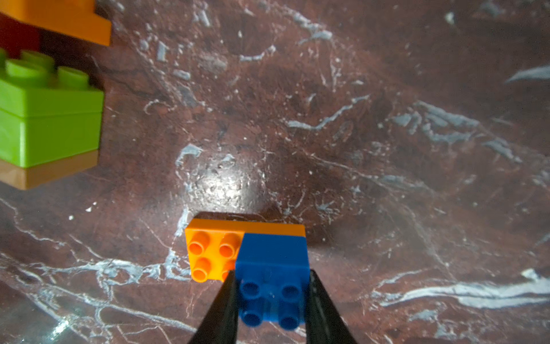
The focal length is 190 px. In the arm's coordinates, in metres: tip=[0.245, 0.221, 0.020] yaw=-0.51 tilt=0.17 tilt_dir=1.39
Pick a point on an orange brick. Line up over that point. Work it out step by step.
Orange brick: pixel (208, 253)
Going straight down, the gripper lands at: (271, 279)
Gap right in the image: about -0.034 m
Gap up in the image: about 0.005 m
Image right, in the arm's axes = (cos(yaw), sin(yaw)) = (cos(-0.51), sin(-0.51)) = (0.873, -0.488)
Image up, in the arm's axes = (-sin(yaw), cos(yaw)) = (0.488, 0.873)
Move = gap right * image right + gap up * image up = -0.034 * (0.873, -0.488) + 0.005 * (0.488, 0.873) = (-0.027, 0.021) m
Goal = tip + move = (0.245, 0.221) + (-0.027, 0.021) = (0.218, 0.242) m
Distance to move = sqrt((-0.027)^2 + 0.021^2) = 0.034 m
Lined up before moving (within 0.02 m)? 0.034 >= 0.02, so no
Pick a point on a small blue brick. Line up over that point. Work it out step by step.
Small blue brick: pixel (272, 259)
Going straight down, the gripper lands at: (271, 279)
Gap right in the image: about 0.001 m
Gap up in the image: about 0.017 m
Image right, in the arm's axes = (cos(yaw), sin(yaw)) = (cos(-0.51), sin(-0.51)) = (0.873, -0.488)
Image up, in the arm's axes = (-sin(yaw), cos(yaw)) = (0.488, 0.873)
Move = gap right * image right + gap up * image up = 0.001 * (0.873, -0.488) + 0.017 * (0.488, 0.873) = (0.009, 0.014) m
Goal = tip + move = (0.245, 0.221) + (0.009, 0.014) = (0.254, 0.235) m
Distance to move = sqrt(0.009^2 + 0.014^2) = 0.017 m
Lined up before moving (within 0.02 m)? 0.017 < 0.02, so yes
